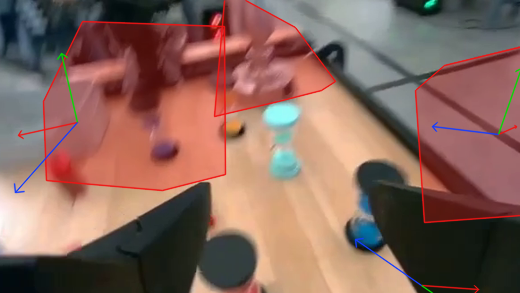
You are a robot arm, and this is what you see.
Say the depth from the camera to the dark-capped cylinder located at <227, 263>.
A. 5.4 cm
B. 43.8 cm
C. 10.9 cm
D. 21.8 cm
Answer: D
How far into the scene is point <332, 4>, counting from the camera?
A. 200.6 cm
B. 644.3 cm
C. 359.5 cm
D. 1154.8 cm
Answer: C
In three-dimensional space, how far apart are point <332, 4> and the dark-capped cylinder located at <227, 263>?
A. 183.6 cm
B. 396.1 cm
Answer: B
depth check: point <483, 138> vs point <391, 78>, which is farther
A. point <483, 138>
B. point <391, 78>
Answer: B
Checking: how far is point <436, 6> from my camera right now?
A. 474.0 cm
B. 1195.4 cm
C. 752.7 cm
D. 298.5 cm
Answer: D
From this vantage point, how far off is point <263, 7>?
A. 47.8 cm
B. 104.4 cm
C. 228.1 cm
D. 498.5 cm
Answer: A
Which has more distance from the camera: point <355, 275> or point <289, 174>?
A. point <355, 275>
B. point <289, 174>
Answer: B
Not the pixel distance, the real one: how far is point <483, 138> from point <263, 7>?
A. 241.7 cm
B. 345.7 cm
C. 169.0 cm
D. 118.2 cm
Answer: C
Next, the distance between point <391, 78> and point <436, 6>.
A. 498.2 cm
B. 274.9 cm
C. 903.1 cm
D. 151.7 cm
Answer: D
